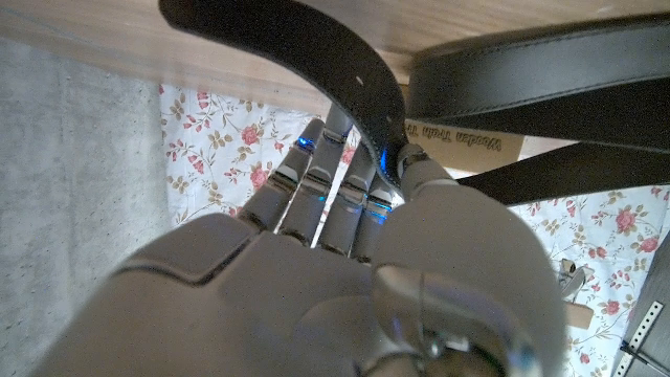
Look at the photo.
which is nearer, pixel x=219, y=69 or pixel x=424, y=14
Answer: Pixel x=424, y=14
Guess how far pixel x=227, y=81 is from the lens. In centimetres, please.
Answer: 41.7 centimeters
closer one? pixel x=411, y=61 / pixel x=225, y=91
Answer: Pixel x=411, y=61
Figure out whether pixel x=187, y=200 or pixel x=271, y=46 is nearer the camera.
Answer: Pixel x=271, y=46
